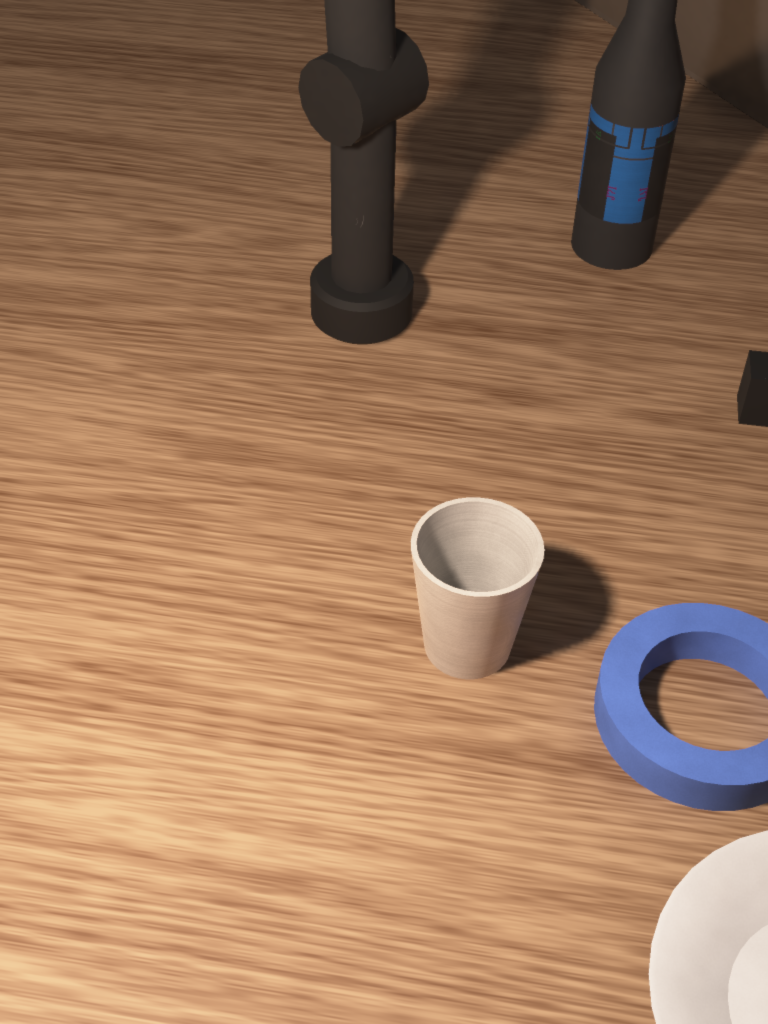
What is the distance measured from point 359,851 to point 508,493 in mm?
260

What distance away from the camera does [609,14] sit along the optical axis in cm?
124.6

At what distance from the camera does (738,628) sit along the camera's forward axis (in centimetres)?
74.6

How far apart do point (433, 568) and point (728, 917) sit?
229 mm

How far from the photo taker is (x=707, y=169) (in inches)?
43.15

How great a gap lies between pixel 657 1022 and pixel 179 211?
0.684 m

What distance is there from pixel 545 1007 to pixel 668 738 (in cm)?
14.8

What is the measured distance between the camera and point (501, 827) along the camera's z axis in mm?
687

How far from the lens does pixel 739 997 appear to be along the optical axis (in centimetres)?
62.5

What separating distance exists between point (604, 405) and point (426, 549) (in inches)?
9.04

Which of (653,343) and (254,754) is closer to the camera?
(254,754)

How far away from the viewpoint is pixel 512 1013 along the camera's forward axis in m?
0.622

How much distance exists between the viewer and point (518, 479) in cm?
85.4

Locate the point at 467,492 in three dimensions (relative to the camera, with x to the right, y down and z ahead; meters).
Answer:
(0.051, -0.012, 0.846)

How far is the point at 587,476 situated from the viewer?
85.7cm

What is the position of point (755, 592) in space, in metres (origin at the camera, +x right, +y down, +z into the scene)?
(0.213, 0.046, 0.795)

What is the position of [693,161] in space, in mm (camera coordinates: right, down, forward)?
(246, -279, 1104)

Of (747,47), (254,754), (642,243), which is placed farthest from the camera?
(747,47)

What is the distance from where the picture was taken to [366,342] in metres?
0.934

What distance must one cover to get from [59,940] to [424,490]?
0.342 meters

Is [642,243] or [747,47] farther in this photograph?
[747,47]

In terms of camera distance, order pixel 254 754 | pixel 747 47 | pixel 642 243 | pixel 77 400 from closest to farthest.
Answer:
pixel 254 754 < pixel 77 400 < pixel 642 243 < pixel 747 47

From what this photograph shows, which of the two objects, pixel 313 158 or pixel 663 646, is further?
pixel 313 158
